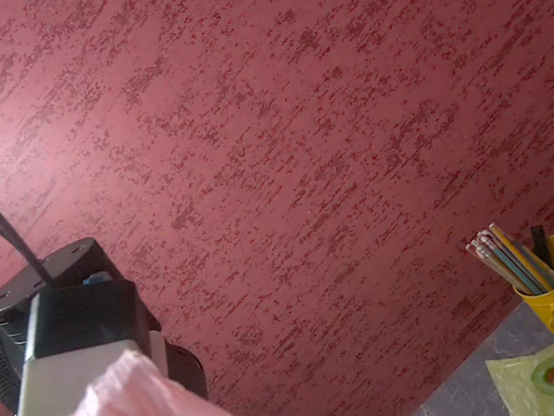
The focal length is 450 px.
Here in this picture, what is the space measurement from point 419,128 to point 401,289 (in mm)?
231

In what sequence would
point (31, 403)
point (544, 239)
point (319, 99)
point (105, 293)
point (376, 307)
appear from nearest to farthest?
1. point (31, 403)
2. point (105, 293)
3. point (544, 239)
4. point (319, 99)
5. point (376, 307)

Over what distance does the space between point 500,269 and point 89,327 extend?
1.530 feet

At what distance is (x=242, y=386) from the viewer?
2.337ft

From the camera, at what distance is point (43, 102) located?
64.7cm

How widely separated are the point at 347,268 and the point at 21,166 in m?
0.45

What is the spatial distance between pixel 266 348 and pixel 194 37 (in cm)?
41.6

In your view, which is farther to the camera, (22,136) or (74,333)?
(22,136)

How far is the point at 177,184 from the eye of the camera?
661 millimetres

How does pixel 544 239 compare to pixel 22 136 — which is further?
pixel 22 136

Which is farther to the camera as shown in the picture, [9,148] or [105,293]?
[9,148]

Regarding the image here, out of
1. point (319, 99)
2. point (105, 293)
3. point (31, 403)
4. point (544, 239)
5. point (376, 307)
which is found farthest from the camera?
point (376, 307)

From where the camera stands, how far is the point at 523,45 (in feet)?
2.06

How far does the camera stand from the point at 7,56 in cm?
63.9

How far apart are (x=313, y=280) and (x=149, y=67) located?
34.1 cm

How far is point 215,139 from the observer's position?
2.137 ft

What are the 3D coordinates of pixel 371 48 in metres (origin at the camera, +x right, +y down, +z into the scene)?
(0.134, -0.198, 0.631)

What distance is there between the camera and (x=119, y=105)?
2.119 feet

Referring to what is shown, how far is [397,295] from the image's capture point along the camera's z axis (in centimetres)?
68.6

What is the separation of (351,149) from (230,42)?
0.20 m

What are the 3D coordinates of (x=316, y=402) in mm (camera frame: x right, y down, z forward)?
(66, 303, 717)

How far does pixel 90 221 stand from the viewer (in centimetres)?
67.0

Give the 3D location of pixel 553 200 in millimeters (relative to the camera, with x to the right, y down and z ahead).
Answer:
(441, -14, 661)
